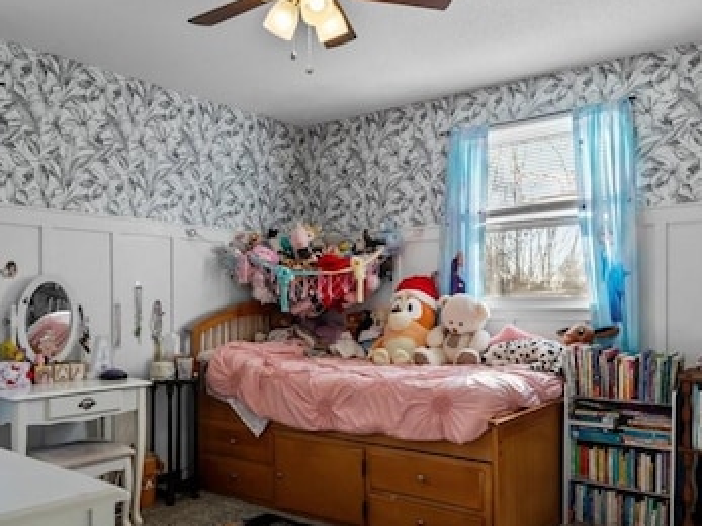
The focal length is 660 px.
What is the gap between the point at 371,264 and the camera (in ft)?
14.6

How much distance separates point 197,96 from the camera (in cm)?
436

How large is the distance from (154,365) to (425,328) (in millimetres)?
1646

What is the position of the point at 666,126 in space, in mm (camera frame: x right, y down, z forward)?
(1663, -708, 3664)

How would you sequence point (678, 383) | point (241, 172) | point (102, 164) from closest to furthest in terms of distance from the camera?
1. point (678, 383)
2. point (102, 164)
3. point (241, 172)

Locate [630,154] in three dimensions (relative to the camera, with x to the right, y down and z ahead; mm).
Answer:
(1501, -570, 3716)

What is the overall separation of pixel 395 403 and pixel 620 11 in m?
2.07

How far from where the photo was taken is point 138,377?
3.93 m

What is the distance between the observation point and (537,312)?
4040 mm

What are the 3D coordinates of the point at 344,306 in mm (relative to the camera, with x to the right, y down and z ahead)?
(-48, 316, 4649)

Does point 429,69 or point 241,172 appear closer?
point 429,69

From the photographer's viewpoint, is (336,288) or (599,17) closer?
(599,17)

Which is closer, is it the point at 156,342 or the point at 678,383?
the point at 678,383

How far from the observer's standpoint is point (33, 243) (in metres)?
3.47

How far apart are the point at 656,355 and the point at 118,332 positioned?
2.96 m

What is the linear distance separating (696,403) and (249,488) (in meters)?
2.39

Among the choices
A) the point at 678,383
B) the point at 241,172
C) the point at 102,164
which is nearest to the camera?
the point at 678,383

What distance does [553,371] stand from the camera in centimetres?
359

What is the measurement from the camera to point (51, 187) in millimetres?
3555

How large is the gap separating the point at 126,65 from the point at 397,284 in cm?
215

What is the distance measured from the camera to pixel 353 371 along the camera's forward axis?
11.6 ft

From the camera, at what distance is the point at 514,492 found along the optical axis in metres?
3.01

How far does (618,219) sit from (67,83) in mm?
3087
